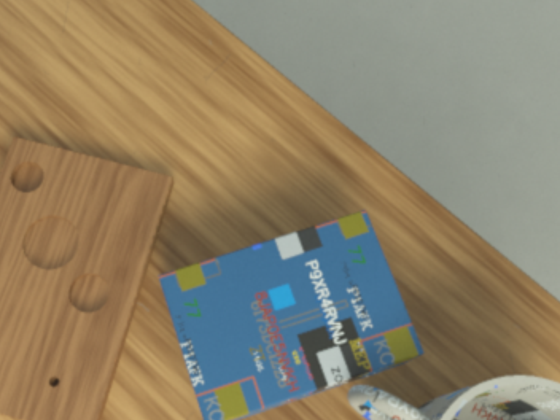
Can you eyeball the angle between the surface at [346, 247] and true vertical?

90°

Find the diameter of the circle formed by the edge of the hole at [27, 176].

2 centimeters

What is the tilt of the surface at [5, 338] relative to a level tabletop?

0°

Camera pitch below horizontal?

71°

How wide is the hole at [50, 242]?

3 centimeters

